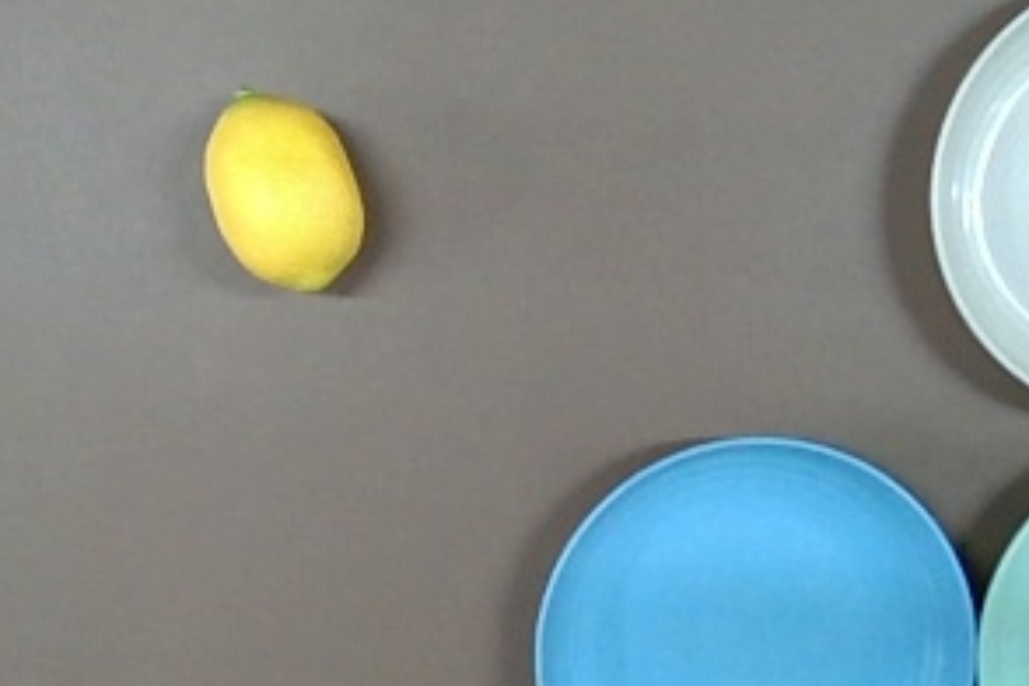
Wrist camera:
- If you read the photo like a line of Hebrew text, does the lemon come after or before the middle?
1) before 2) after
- 2
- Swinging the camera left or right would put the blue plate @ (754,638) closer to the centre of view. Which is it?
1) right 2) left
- 1
